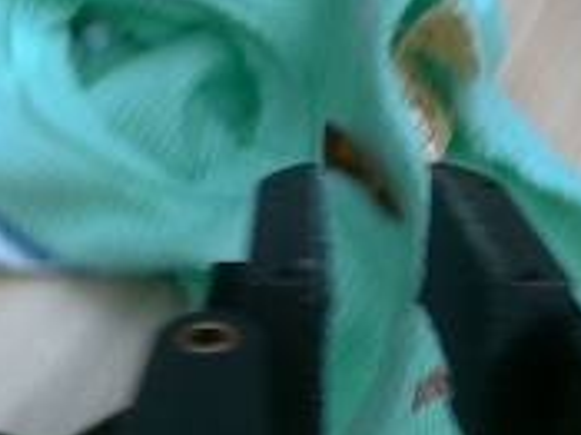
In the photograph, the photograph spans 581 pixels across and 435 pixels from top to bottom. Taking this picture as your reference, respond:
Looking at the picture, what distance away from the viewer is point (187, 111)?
0.177m

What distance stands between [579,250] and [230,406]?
144mm

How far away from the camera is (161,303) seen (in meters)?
0.176

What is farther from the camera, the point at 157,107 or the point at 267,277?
the point at 157,107

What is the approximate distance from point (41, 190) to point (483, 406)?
0.123 metres

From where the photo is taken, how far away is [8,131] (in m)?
0.170

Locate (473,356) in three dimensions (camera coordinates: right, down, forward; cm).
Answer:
(2.0, 1.6, 8.1)

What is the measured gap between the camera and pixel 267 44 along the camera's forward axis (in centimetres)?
17.0

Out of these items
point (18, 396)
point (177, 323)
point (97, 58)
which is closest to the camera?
point (177, 323)

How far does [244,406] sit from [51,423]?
0.372ft

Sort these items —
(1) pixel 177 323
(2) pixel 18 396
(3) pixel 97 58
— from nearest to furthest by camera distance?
(1) pixel 177 323, (2) pixel 18 396, (3) pixel 97 58

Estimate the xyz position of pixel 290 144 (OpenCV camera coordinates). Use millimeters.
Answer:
(0, -18, 172)

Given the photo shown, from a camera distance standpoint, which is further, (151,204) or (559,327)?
(151,204)

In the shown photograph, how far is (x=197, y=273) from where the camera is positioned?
168mm

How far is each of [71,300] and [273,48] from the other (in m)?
0.077

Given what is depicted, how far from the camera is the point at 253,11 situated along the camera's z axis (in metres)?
0.169

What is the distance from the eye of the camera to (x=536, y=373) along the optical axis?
0.077m

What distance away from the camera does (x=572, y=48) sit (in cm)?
22.7

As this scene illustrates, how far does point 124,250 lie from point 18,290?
1.10 inches

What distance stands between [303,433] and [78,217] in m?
0.108

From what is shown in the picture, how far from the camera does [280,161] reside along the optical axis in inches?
6.81

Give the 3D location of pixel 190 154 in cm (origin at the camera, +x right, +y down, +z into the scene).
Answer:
(-2.4, -1.5, 17.6)

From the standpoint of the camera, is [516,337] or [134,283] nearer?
[516,337]
